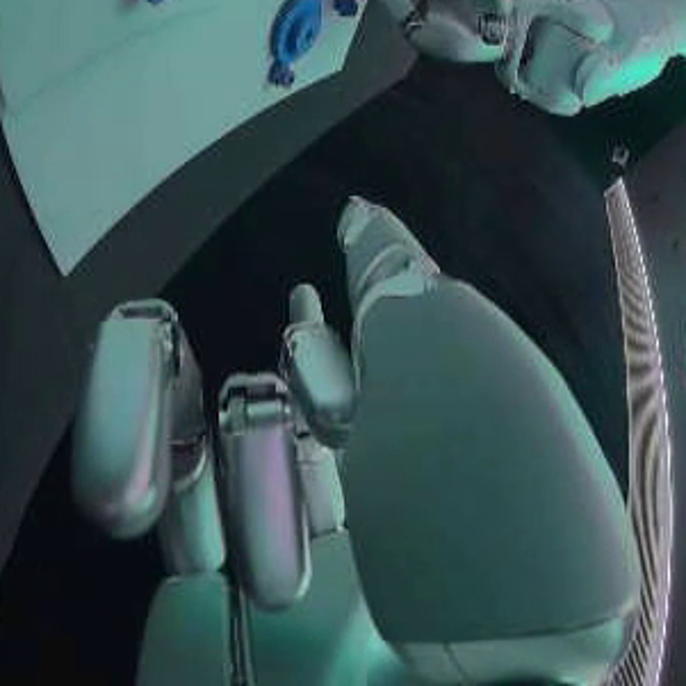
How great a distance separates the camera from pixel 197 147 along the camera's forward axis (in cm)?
23.6

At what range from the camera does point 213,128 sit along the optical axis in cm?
24.0

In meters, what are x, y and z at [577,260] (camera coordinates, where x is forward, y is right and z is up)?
(1.366, 1.292, 0.377)

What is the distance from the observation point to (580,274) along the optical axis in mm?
1333

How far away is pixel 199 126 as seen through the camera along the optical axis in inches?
8.78

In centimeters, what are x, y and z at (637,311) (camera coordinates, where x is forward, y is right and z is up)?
(128.6, 173.3, 16.0)

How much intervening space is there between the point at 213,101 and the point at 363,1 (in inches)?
8.99

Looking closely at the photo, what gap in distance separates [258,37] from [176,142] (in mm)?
96

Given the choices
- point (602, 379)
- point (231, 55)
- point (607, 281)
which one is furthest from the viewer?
point (607, 281)

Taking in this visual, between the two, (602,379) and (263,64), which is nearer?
(263,64)

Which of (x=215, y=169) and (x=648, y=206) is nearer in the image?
(x=215, y=169)

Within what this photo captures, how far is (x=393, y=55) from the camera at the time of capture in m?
0.516

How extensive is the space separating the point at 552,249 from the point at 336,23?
1465 millimetres

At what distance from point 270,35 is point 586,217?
2.313 m

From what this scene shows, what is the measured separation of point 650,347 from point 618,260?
78.4cm

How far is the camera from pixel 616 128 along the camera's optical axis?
1840 mm

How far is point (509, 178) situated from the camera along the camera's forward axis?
1344mm

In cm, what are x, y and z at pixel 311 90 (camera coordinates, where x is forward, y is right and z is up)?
(36.0, -5.1, 26.7)

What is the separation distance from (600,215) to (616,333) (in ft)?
3.490

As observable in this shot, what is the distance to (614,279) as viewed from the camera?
1530 mm

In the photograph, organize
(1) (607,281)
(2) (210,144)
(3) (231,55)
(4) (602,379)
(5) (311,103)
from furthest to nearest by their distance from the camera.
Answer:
(1) (607,281) → (4) (602,379) → (5) (311,103) → (2) (210,144) → (3) (231,55)

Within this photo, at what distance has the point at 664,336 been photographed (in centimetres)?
105.7

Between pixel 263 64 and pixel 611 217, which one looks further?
pixel 611 217
